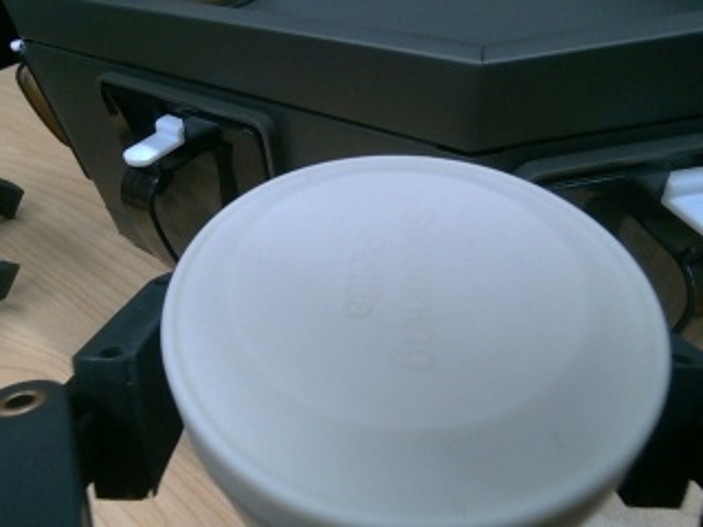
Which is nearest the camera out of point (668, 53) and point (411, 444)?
Point (411, 444)

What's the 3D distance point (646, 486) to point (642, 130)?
3.0 inches

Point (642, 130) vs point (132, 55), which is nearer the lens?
Point (642, 130)

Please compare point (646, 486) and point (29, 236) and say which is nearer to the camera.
Point (646, 486)

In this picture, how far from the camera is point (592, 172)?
4.2 inches

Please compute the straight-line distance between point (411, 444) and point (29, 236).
12.7 inches

